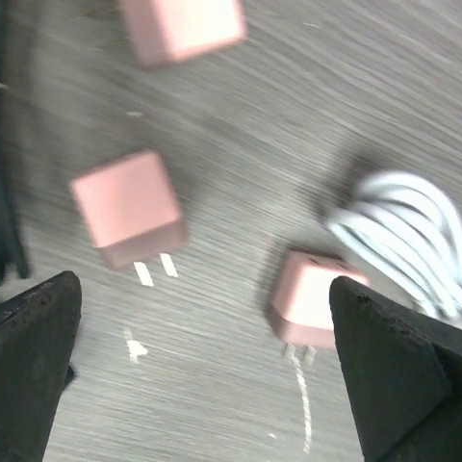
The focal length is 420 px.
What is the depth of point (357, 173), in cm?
22.7
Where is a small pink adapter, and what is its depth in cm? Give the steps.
Pixel: (178, 29)
Edge pixels: (128, 34), (245, 34)
Apparent size = 245 - 128 = 117 px
Real size ≈ 4.8 cm
Depth = focal length × real size / apparent size = 420 × 4.8 / 117 = 17.2 cm
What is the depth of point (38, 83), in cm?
18.5
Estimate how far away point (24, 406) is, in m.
0.103
